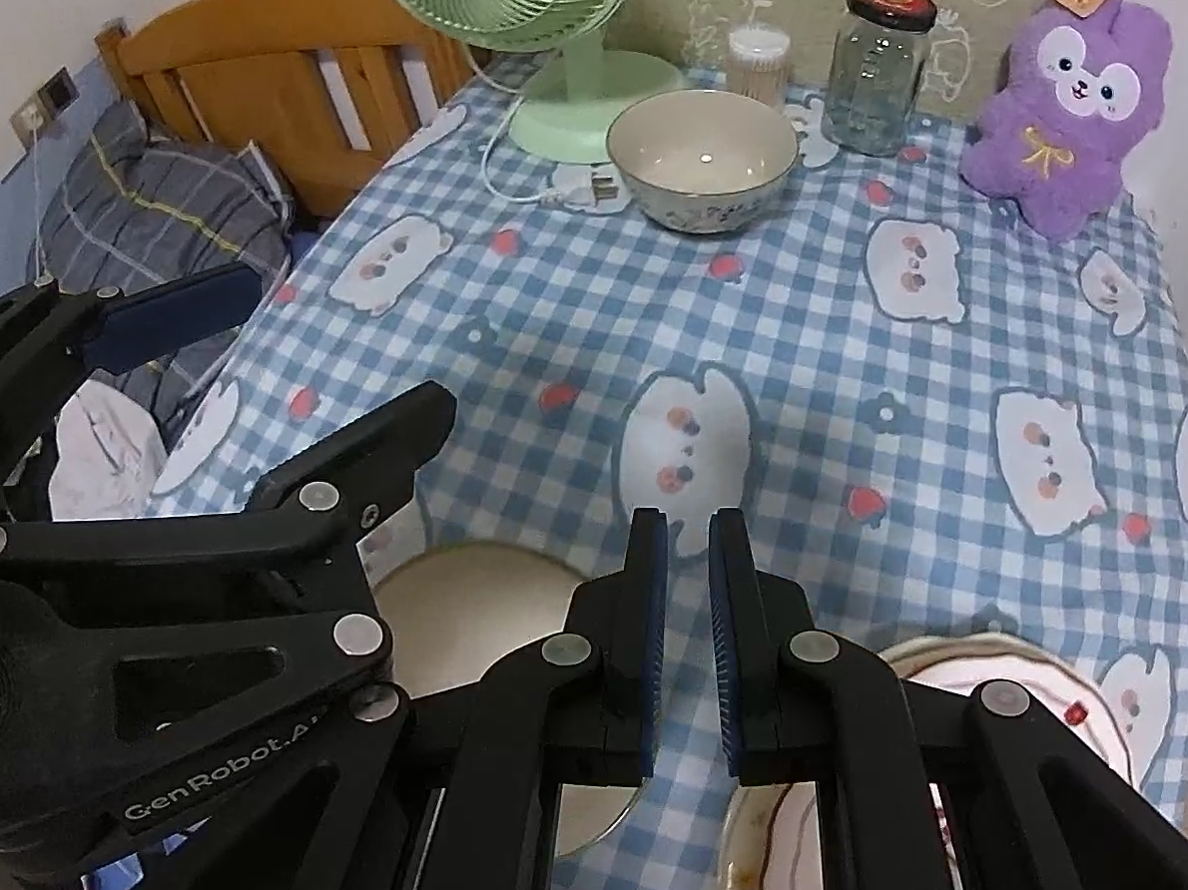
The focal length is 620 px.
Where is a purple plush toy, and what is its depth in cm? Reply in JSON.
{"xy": [1084, 95], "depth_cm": 36.3}
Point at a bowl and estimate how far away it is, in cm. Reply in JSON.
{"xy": [707, 158], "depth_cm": 43.3}
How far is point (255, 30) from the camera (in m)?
0.61
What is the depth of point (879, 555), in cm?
30.7
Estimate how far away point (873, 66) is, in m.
0.41
